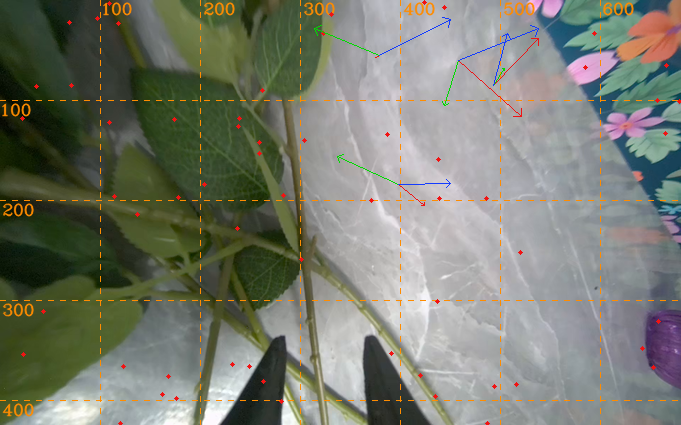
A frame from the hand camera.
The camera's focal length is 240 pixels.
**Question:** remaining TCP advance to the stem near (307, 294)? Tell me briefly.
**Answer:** Around 1.1 in to go.

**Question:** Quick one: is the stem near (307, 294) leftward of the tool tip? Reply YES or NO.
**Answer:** YES

